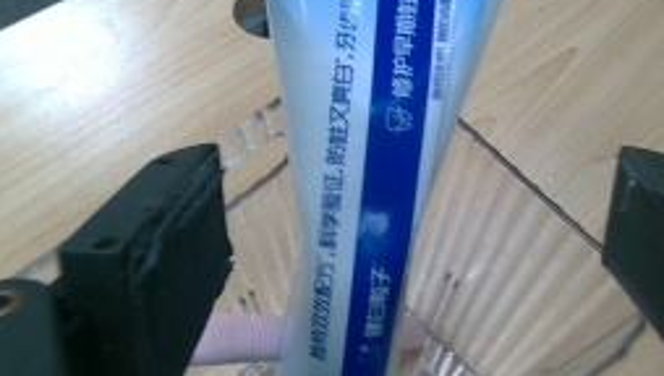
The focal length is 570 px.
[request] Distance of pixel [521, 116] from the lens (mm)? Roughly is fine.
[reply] approx. 274 mm
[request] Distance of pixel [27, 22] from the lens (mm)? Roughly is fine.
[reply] approx. 318 mm
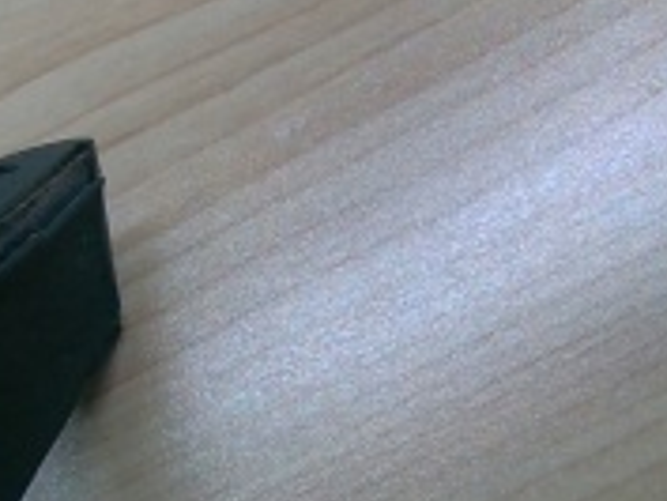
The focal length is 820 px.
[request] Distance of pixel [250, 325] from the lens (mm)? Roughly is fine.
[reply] approx. 107 mm
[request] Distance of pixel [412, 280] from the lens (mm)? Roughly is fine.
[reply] approx. 107 mm
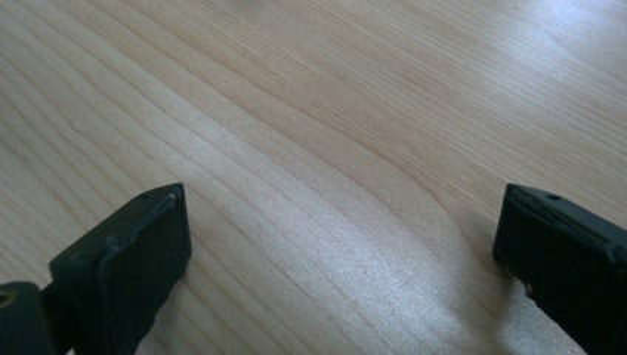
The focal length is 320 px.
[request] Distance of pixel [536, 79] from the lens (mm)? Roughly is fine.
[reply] approx. 129 mm
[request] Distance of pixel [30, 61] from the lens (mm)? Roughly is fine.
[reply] approx. 135 mm
